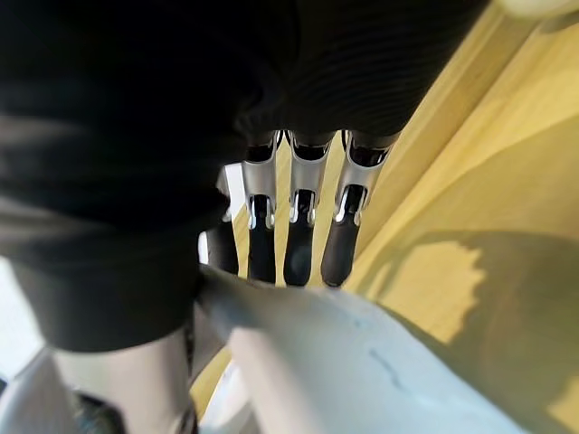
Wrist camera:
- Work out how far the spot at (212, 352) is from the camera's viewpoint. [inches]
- 3.3 in.
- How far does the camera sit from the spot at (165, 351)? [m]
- 0.061 m.
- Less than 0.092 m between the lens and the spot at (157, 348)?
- Yep.
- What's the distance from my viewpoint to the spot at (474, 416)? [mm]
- 63 mm.
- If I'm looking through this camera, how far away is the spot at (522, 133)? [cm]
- 10.4 cm.
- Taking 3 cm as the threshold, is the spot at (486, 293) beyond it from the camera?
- Yep.
